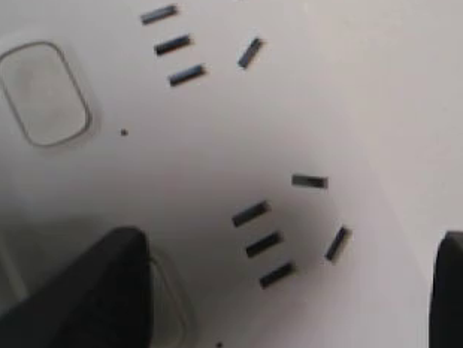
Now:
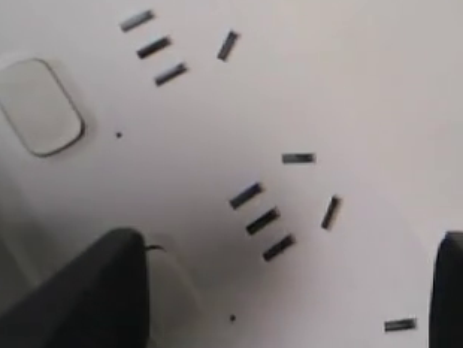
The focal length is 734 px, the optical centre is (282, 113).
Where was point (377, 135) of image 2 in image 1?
hidden
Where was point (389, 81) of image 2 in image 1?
out of view
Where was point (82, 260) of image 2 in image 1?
on the gripper
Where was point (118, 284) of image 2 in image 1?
on the gripper
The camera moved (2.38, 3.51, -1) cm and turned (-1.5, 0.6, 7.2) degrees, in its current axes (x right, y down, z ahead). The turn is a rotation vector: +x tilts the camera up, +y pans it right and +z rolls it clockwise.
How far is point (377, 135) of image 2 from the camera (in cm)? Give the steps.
Same point in image 1: hidden, so can't triangulate
Depth by eye ~ 20.0 cm
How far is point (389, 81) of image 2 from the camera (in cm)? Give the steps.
Same point in image 1: out of view, so can't triangulate
Depth by eye ~ 20.4 cm
